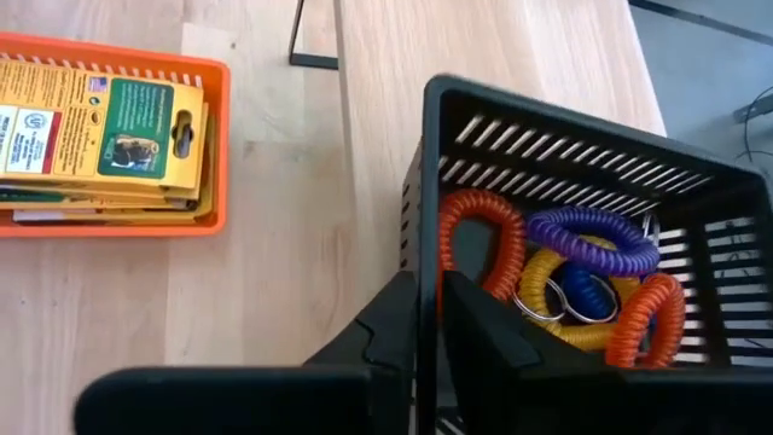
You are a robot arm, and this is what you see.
Would shoving the purple coil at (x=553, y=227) leftward bring it closer to the middle of the picture? Yes
Suppose you stand behind the camera facing the same way. Which shoulder, right or left, is the orange tray at (x=202, y=73) closer to? Left
From the camera's perspective, should a hand pushing the purple coil sideways toward the gripper start on its right or left side? Right
